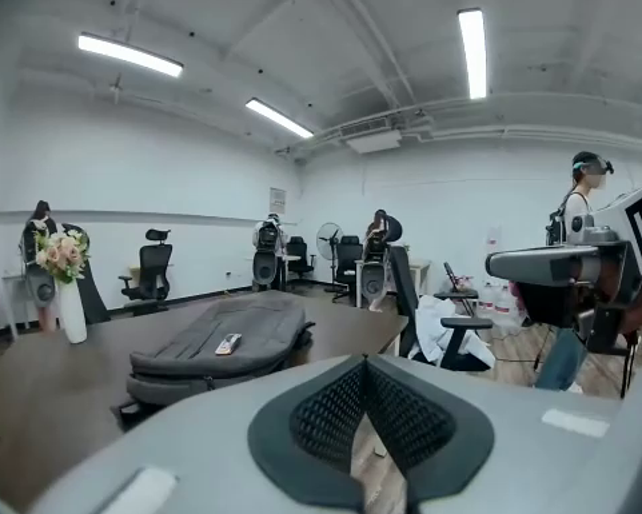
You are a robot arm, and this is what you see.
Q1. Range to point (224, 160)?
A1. approx. 353.6 centimeters

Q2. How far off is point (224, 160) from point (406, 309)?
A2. approx. 401.4 centimeters

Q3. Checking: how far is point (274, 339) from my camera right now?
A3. approx. 42.1 centimeters

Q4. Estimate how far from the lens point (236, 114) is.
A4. approx. 315.9 centimeters

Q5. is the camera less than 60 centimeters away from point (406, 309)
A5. no

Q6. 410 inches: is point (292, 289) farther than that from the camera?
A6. no

